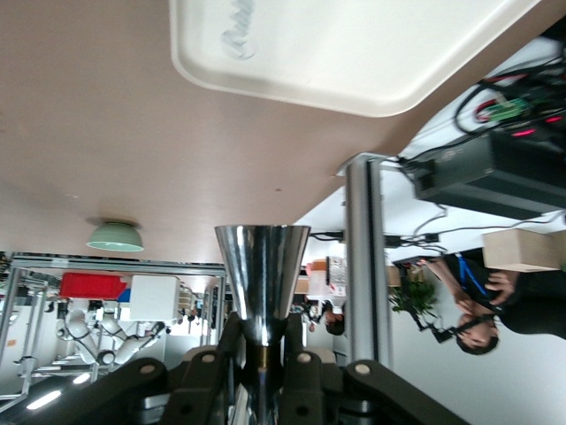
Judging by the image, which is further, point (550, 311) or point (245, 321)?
point (550, 311)

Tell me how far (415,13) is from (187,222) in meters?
0.714

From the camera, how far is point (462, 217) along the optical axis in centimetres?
77.9

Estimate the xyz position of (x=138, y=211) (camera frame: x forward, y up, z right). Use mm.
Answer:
(754, 11, -325)

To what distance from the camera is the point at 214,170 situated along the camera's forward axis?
52.2cm

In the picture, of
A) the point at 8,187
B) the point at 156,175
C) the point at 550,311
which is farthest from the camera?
the point at 550,311

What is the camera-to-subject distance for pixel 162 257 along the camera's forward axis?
4.649 feet

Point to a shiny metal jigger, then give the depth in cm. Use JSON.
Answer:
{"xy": [263, 278], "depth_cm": 12.9}

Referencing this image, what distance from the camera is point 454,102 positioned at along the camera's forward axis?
34.3 centimetres

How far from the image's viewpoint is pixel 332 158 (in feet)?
1.544

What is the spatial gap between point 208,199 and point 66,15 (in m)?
0.430

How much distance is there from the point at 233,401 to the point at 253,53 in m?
0.251

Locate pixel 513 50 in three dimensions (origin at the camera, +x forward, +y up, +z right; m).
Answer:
(0.273, 0.133, 0.183)

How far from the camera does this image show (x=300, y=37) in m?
0.261

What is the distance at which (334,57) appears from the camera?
28.0 cm

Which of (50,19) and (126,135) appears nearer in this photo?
(50,19)

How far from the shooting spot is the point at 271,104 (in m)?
0.351

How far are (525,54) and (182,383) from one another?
34.1 centimetres
